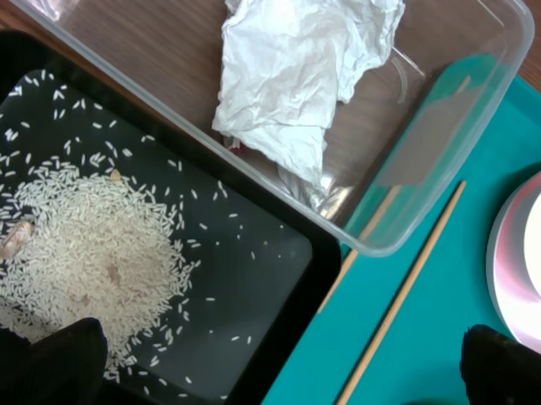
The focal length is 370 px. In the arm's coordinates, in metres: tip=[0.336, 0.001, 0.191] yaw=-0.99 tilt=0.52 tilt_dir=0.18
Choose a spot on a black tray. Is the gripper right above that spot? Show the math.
Black tray: at (267, 292)
Where the gripper would land: (230, 255)
Error right in the image: about 0.029 m
Error up in the image: about -0.029 m
Image right, in the arm's axes = (cos(yaw), sin(yaw)) = (cos(-0.99), sin(-0.99)) = (0.549, -0.836)
Image up, in the arm's axes = (-sin(yaw), cos(yaw)) = (0.836, 0.549)
Move = error right * image right + error up * image up = 0.029 * (0.549, -0.836) + (-0.029) * (0.836, 0.549) = (-0.008, -0.040) m
Goal = tip + move = (0.336, 0.001) + (-0.008, -0.040) = (0.328, -0.039) m
Distance to move = sqrt((-0.008)^2 + (-0.040)^2) = 0.041 m
Lined up (within 0.02 m)? 0.041 >= 0.02, so no
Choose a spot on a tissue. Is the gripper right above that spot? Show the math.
Tissue: at (303, 45)
Where the gripper would land: (230, 255)
Error right in the image: about 0.043 m
Error up in the image: about 0.145 m
Image right, in the arm's axes = (cos(yaw), sin(yaw)) = (cos(-0.99), sin(-0.99)) = (0.549, -0.836)
Image up, in the arm's axes = (-sin(yaw), cos(yaw)) = (0.836, 0.549)
Move = error right * image right + error up * image up = 0.043 * (0.549, -0.836) + 0.145 * (0.836, 0.549) = (0.145, 0.044) m
Goal = tip + move = (0.336, 0.001) + (0.145, 0.044) = (0.481, 0.045) m
Distance to move = sqrt(0.145^2 + 0.044^2) = 0.152 m
Lined up (within 0.02 m)? 0.152 >= 0.02, so no
